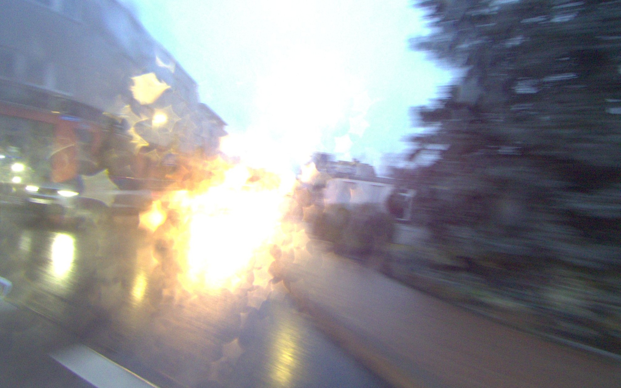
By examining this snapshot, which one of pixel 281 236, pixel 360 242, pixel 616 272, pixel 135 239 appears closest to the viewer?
pixel 616 272

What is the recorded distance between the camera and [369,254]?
9.17 m

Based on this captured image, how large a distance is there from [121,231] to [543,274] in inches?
382

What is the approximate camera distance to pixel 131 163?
2188cm

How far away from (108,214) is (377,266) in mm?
8511

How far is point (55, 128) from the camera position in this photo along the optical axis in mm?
15569

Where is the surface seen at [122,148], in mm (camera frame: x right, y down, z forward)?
(-12166, -3365, 20478)

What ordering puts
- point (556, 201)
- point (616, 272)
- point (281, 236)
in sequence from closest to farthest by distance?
1. point (616, 272)
2. point (556, 201)
3. point (281, 236)

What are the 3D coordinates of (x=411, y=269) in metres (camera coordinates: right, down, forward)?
(2.36, 1.53, 7.58)

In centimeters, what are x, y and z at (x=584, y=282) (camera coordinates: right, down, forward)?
(449, 127, 526)

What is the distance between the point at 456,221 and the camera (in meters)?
7.46

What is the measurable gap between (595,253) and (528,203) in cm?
126

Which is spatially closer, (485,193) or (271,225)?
(485,193)

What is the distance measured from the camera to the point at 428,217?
6803mm

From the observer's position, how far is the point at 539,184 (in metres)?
5.53

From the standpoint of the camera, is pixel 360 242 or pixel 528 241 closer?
pixel 528 241

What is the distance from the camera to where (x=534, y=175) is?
18.5 ft

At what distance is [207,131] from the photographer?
37.9 m

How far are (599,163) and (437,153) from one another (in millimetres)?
3197

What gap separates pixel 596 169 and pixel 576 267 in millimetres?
1876

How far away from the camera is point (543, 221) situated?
5.66 meters

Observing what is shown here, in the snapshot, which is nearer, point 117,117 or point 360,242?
point 360,242

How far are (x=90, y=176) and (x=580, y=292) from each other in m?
20.9
